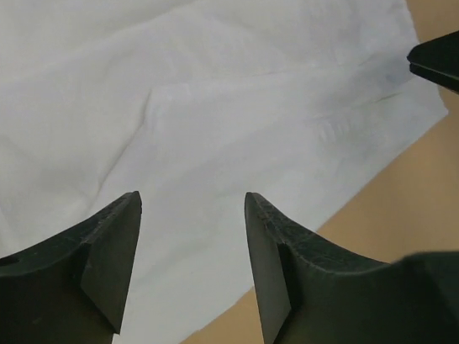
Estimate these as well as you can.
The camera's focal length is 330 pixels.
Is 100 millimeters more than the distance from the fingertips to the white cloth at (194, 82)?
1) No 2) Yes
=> 1)
